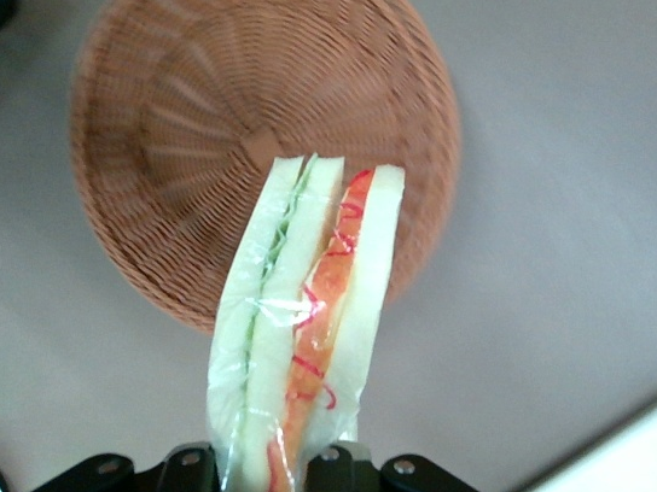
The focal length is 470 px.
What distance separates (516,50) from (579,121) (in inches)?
2.73

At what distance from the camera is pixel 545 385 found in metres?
0.383

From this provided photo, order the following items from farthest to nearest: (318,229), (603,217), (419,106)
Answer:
(603,217) → (419,106) → (318,229)

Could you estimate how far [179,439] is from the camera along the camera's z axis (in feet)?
1.568

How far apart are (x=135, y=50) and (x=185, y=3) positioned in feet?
0.173

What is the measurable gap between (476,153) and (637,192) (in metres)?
0.120

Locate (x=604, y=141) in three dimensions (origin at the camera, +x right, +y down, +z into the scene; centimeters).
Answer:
(20.2, -7.6, 33.2)

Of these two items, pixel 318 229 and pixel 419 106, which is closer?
pixel 318 229

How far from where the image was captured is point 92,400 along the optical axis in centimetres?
49.0

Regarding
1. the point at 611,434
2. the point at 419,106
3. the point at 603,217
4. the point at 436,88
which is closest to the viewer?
the point at 436,88

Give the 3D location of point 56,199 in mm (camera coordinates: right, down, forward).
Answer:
(-255, -44, 444)

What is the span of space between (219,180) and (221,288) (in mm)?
90

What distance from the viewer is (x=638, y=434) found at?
1.220ft

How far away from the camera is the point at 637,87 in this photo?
1.049 ft

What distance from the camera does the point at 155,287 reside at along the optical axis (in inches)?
14.93

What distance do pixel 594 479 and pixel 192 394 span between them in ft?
1.204

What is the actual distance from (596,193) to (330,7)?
9.37 inches

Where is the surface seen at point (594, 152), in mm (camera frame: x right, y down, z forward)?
(196, -69, 335)

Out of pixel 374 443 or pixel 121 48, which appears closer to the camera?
pixel 121 48

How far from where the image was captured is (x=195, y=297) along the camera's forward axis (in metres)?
0.385

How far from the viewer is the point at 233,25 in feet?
1.168

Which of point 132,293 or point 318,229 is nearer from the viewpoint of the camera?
point 318,229

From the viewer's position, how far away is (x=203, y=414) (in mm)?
464
